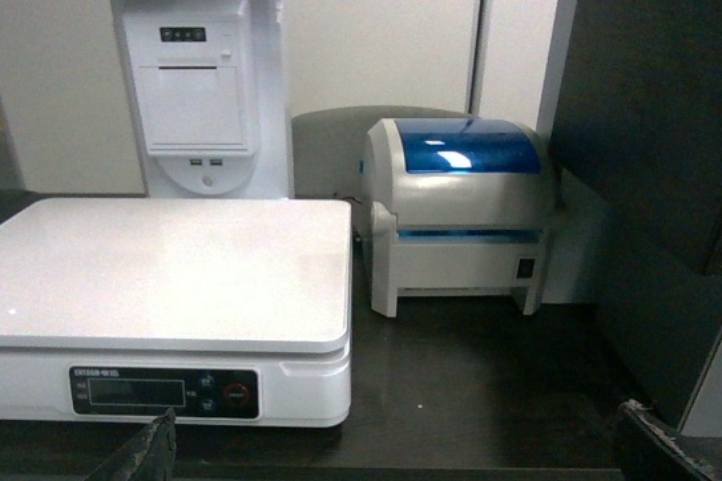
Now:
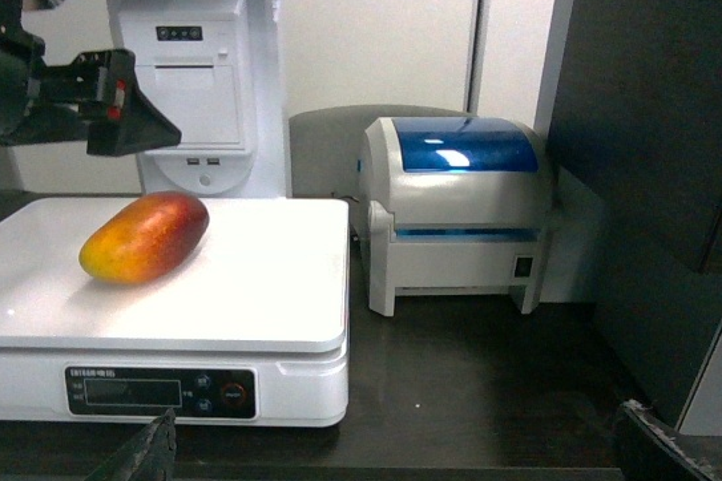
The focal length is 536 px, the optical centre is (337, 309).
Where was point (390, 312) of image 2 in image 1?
[392, 313]
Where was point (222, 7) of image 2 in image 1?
[226, 8]
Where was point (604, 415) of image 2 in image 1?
[605, 415]
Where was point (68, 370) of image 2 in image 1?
[72, 369]
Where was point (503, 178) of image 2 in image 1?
[505, 180]
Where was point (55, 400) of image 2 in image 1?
[59, 400]
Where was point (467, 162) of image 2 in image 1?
[469, 164]
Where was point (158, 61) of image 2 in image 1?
[162, 62]
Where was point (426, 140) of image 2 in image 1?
[428, 141]
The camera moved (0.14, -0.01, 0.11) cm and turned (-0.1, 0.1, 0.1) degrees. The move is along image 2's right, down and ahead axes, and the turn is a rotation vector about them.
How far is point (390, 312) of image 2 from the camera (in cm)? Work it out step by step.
In image 1: (392, 313)
Lens distortion: small
Without the rotation = (392, 313) rotated by (0.1, -0.1, -0.1) degrees = (391, 312)
Disparity in x = 391 - 390 = 1 px, too small to triangulate
Depth by eye ≈ 54.6 cm
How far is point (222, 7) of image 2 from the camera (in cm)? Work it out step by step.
In image 1: (226, 8)
Lens distortion: small
Without the rotation = (226, 8) rotated by (0.1, -0.1, -0.1) degrees = (224, 7)
Disparity in x = 224 - 222 = 2 px, too small to triangulate
Depth by eye ≈ 54.0 cm
